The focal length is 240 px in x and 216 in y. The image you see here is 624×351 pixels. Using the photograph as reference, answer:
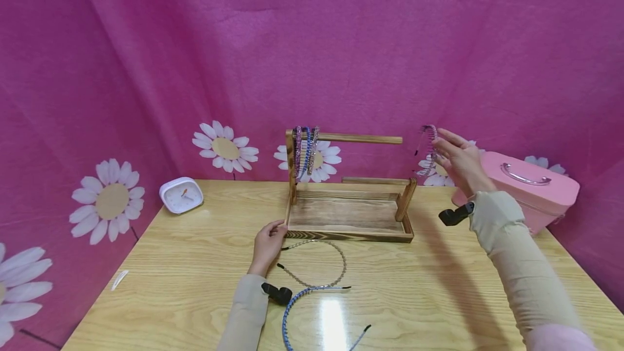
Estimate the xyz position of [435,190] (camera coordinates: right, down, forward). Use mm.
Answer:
(371, 48, 711)

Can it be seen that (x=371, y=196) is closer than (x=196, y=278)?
No

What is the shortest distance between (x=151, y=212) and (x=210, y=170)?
0.640ft

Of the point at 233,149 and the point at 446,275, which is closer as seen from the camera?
the point at 446,275

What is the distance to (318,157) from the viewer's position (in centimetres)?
68.0

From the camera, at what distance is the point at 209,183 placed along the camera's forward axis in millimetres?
741

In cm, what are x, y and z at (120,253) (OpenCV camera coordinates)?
(-40.2, 18.6, 52.4)

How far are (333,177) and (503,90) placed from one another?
1.483 ft

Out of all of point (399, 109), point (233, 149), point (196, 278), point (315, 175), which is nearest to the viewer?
point (196, 278)

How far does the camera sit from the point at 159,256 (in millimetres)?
544

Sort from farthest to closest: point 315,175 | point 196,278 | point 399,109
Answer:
point 315,175, point 399,109, point 196,278

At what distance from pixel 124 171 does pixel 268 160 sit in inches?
12.75

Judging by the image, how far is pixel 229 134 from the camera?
2.037ft

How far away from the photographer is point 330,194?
66.6 centimetres

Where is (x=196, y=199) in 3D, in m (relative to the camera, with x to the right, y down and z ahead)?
(-0.301, 0.071, 0.658)

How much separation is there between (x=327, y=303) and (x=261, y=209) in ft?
0.995

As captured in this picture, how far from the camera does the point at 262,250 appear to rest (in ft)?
1.606

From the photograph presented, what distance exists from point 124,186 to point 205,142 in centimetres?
22.2

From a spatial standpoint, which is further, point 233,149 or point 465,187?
point 233,149

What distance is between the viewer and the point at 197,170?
28.72 inches

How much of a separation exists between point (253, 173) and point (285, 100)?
264 mm

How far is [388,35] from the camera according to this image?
0.470m

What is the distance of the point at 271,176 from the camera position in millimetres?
724
